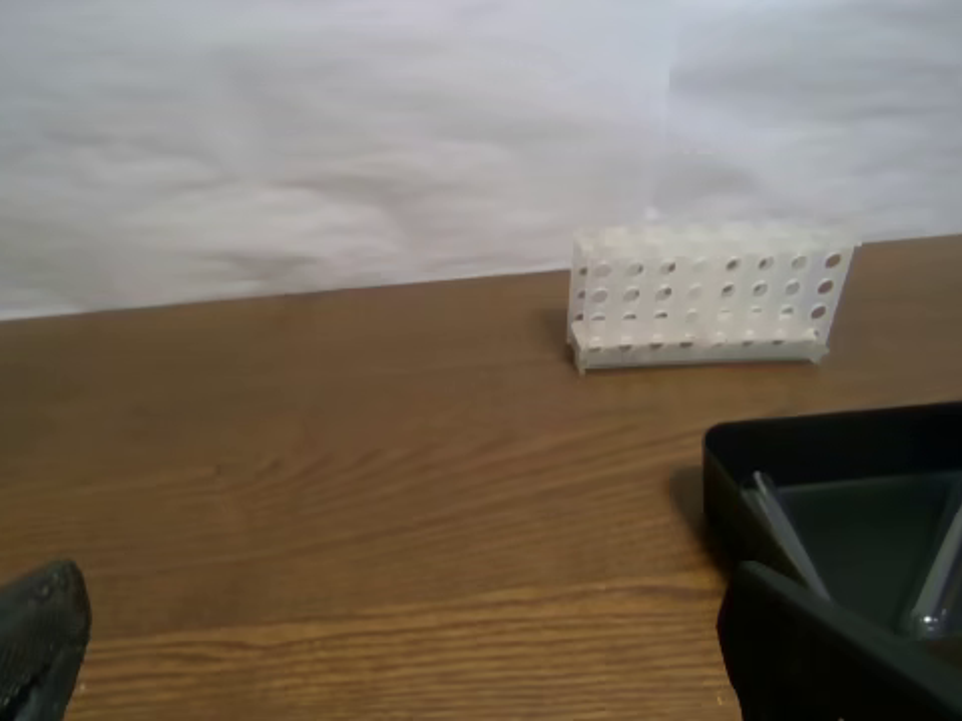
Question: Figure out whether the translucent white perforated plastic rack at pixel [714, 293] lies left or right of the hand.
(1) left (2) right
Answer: 2

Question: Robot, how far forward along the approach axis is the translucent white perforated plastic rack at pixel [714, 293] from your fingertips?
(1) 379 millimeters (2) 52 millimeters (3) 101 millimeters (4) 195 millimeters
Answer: 1

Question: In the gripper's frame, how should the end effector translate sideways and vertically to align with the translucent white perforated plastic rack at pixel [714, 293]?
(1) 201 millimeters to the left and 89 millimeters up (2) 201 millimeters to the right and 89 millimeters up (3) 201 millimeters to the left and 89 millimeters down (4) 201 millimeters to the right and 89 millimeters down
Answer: 4

